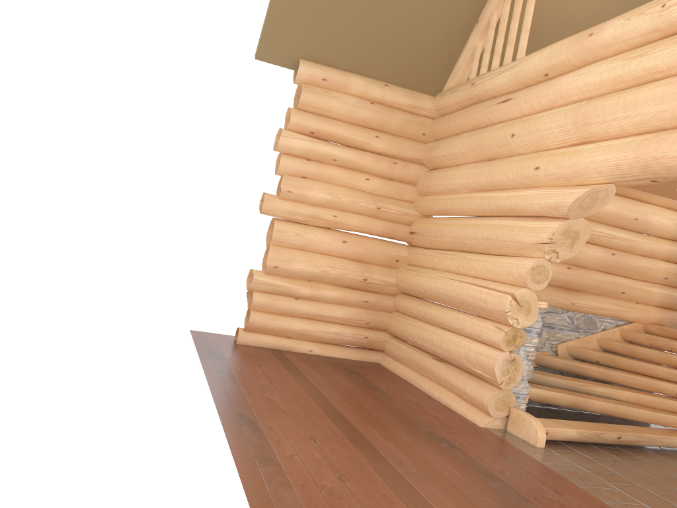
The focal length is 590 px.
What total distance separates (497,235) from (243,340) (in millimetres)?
4062

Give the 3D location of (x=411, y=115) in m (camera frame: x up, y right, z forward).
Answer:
(2.21, 1.17, 9.35)

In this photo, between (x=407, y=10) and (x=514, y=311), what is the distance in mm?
4706

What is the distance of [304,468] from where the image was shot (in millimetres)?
4348

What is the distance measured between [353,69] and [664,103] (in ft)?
16.4

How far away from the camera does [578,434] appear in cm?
648

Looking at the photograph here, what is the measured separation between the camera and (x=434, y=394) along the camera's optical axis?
762 cm

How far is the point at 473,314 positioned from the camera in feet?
24.6

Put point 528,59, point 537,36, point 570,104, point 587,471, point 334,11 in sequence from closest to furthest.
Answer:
point 587,471
point 570,104
point 528,59
point 334,11
point 537,36

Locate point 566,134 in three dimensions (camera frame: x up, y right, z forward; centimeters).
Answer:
(126, 241, 620)

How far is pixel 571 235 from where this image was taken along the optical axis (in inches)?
247

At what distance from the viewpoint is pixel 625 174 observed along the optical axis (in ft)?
17.5

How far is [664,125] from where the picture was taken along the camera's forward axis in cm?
507

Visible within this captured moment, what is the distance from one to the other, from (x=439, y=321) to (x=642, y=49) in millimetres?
4033

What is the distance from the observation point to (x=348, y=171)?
9120 mm

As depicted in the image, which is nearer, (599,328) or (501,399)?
(501,399)

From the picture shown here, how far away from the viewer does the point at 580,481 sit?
5278mm

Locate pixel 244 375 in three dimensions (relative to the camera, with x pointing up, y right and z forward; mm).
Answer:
(-1427, -1108, 6896)

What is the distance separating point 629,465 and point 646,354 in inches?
97.6

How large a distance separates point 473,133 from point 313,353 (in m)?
4.05

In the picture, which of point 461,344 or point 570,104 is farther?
point 461,344

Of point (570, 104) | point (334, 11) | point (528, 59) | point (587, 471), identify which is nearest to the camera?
point (587, 471)

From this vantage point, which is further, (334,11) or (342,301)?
(342,301)
